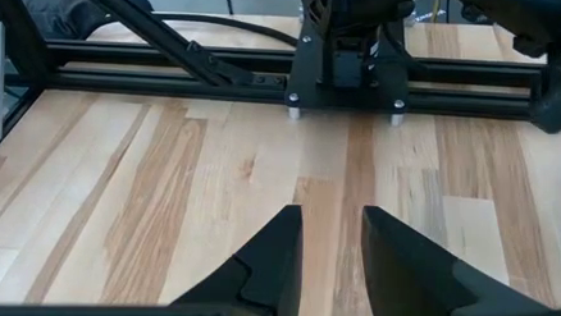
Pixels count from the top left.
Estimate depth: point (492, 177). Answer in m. About 0.376m from the camera.
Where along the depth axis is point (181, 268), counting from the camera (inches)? Looks like 13.3in.
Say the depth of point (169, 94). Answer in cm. It's 47.8cm away.
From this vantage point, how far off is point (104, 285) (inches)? Looks like 13.1in.
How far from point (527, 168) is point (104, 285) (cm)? Around 38.4cm, point to point.
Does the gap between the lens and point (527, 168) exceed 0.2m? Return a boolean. true
